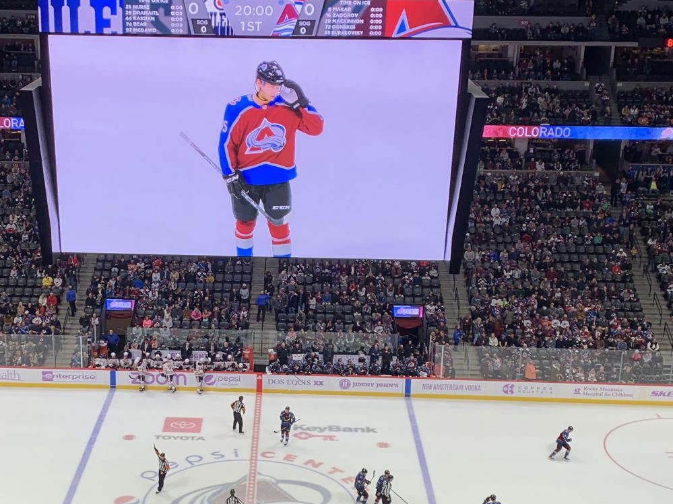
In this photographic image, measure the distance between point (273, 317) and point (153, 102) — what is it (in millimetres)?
8455

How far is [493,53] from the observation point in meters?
46.6

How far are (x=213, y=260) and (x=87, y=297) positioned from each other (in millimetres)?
4544

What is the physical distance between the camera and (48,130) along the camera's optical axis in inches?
1248

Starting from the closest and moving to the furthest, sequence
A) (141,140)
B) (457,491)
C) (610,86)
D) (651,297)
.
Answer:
(457,491) → (141,140) → (651,297) → (610,86)

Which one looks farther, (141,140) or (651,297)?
(651,297)

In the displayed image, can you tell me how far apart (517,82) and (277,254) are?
50.7ft

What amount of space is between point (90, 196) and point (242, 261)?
25.2ft

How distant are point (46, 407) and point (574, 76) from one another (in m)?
24.8

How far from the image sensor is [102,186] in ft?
104

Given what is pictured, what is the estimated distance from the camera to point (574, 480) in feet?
87.3

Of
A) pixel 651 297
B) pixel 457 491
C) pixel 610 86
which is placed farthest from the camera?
pixel 610 86

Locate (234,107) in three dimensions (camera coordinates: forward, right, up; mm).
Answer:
(31195, -2943, 4120)

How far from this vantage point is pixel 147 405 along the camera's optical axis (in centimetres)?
3134

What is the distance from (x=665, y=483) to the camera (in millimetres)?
26610

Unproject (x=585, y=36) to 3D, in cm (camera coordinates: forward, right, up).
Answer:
(4360, 957, 831)

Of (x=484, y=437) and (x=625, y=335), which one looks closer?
(x=484, y=437)

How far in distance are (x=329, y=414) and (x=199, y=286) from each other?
25.4 feet

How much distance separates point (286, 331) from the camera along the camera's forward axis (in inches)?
1361

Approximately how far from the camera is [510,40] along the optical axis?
1734 inches

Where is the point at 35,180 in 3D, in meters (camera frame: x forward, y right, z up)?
(31.62, -8.90, 2.10)

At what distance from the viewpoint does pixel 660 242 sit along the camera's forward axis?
3946 centimetres

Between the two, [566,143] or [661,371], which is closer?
[661,371]
